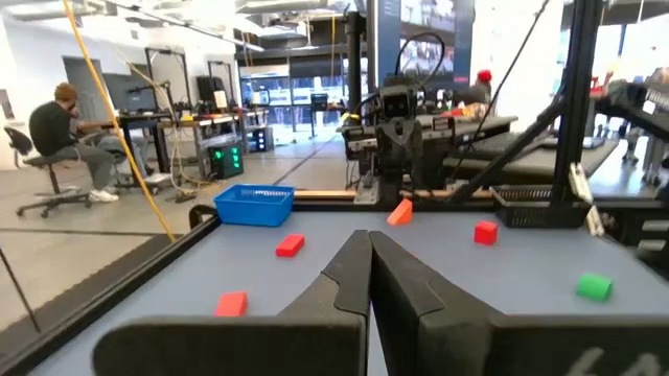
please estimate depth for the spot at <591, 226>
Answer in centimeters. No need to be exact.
60 centimeters
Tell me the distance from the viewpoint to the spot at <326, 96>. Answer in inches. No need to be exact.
223 inches
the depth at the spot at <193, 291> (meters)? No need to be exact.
0.47 meters
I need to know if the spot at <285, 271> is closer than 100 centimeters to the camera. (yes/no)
yes
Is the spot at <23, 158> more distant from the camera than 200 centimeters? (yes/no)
yes
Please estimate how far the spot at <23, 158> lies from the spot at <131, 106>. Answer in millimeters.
1264 millimeters
